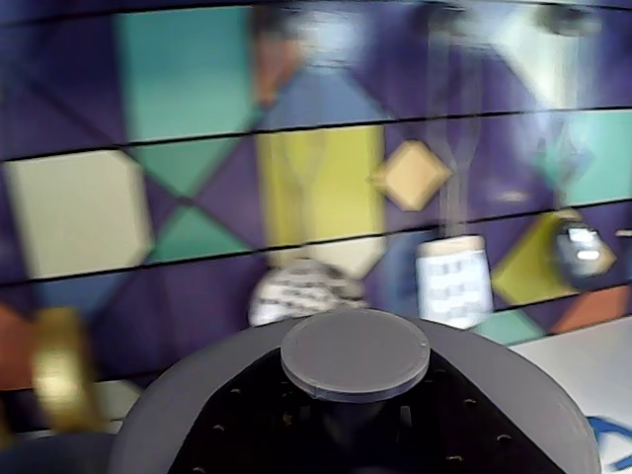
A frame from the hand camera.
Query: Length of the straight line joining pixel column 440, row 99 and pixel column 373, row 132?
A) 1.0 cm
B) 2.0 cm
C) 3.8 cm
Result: C
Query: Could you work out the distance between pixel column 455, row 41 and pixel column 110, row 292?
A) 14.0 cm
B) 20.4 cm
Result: B
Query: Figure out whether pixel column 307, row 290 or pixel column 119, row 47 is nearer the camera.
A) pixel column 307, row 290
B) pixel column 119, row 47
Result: B
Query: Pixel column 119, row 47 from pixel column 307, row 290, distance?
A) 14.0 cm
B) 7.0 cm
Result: A
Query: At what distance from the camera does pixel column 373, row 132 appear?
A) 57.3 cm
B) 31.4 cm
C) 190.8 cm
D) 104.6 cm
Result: B
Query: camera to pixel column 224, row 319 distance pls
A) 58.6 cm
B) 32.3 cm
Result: B
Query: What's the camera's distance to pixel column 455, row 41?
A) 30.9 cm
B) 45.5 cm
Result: A
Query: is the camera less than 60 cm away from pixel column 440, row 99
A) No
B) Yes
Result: B
